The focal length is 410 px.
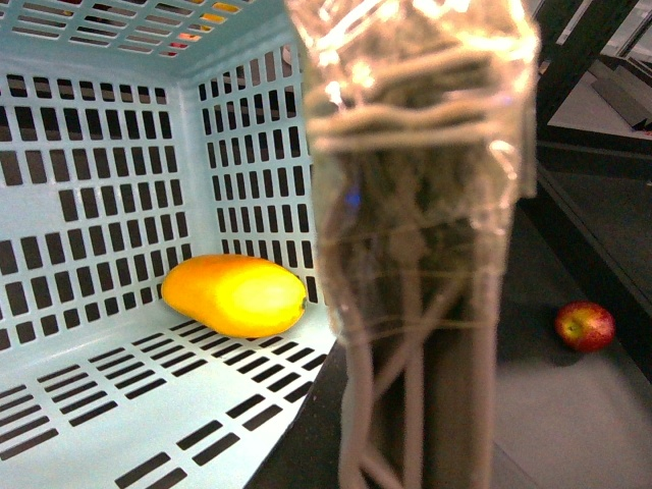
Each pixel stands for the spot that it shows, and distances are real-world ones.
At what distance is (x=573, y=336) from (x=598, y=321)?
1.79 inches

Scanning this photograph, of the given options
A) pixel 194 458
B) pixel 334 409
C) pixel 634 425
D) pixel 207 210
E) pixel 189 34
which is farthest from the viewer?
pixel 634 425

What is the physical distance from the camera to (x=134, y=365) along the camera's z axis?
27.5 cm

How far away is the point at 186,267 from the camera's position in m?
0.318

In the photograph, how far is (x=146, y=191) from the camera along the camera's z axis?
1.064 ft

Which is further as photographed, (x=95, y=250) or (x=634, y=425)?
(x=634, y=425)

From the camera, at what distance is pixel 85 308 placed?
303 mm

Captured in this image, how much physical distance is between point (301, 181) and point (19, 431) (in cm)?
22.6

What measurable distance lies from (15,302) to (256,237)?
0.172m

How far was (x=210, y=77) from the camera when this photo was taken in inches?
12.27

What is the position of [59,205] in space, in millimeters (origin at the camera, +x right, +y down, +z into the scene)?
(-186, -31, 282)

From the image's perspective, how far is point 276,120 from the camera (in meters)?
0.299

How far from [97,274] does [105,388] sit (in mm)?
93

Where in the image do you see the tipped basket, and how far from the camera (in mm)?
(93,204), 300 mm

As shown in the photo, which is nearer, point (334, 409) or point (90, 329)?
point (334, 409)

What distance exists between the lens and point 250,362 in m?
0.275

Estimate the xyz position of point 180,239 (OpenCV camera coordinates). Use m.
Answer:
(-0.123, -0.008, 0.345)

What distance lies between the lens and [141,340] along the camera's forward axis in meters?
0.298
